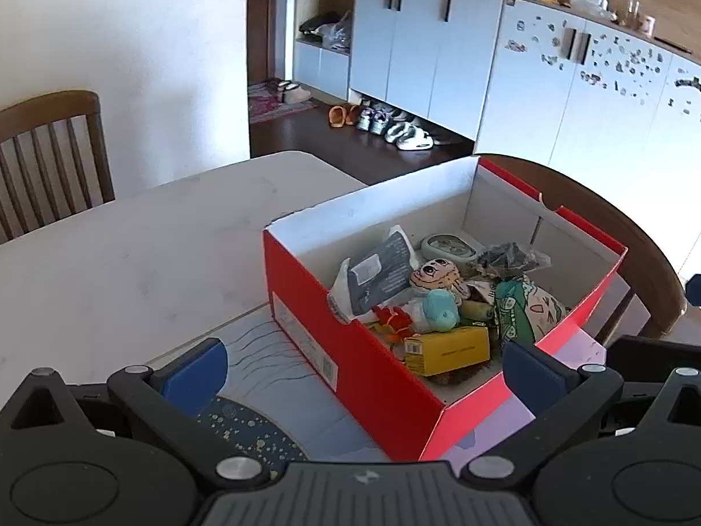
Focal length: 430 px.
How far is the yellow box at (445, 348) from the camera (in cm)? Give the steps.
Real size ≈ 3.4 cm
Edges: (443, 332), (450, 372)
Size in the image = √((450 − 443)² + (372 − 332)²) = 41 px
Depth = focal length × real size ÷ size in the image = 430 × 3.4 ÷ 41 = 35.7 cm
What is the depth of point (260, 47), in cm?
293.8
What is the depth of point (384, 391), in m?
0.268
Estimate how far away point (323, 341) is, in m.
0.321
